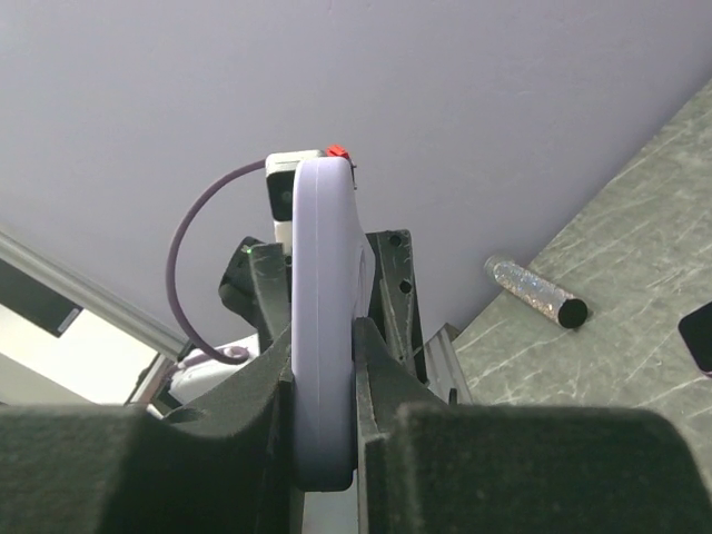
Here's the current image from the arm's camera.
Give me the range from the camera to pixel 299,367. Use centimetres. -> 9.9 cm
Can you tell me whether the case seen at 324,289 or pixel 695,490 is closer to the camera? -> Pixel 695,490
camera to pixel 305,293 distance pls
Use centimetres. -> 10.2 cm
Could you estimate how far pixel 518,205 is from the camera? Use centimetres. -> 74.7 cm
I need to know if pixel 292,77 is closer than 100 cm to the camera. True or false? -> True
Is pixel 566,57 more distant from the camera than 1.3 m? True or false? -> False
